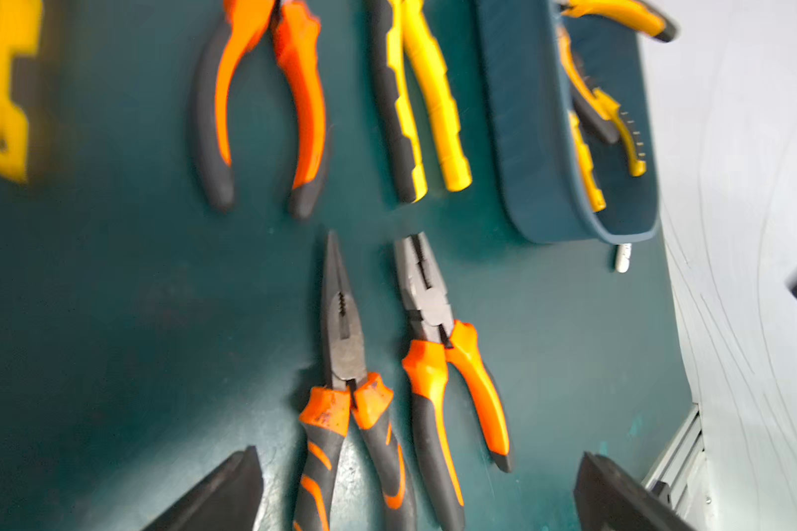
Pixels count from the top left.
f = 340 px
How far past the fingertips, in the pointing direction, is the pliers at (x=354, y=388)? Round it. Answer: Approx. 0.06 metres.
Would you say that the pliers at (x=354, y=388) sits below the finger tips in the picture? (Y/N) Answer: N.
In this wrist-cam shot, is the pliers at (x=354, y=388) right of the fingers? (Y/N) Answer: N.
